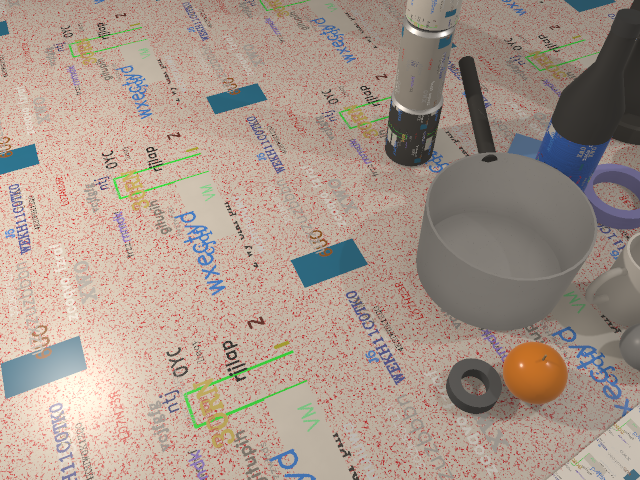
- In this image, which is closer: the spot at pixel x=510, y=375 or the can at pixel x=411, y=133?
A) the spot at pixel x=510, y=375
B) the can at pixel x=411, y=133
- A)
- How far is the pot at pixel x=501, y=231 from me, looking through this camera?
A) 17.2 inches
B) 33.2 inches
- B)
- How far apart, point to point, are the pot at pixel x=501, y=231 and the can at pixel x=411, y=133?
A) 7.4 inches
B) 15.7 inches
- A)
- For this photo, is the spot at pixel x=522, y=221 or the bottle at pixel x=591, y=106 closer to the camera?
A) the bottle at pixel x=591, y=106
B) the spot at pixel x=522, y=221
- A)
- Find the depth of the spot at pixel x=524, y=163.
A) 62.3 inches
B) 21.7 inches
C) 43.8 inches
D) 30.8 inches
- D)
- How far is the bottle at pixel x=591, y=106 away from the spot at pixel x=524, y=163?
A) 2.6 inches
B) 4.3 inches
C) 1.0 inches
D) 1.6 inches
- B)
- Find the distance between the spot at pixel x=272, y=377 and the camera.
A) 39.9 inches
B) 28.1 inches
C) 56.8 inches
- B)
